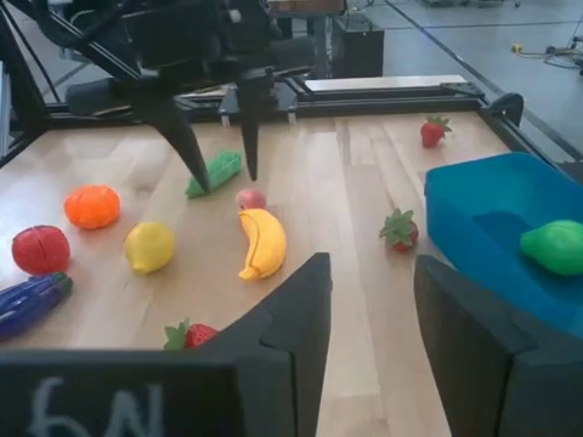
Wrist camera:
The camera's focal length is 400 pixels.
Horizontal move in the image needed to bring the blue tupperware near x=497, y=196 to the pink ball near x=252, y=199: left.
The horizontal direction the pink ball must move in the image to reach the strawberry near x=400, y=232 is right.
